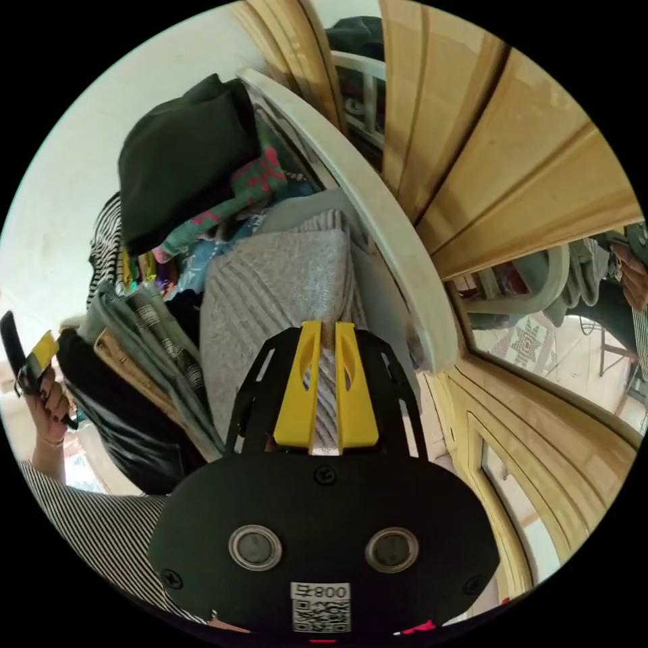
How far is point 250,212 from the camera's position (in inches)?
11.98
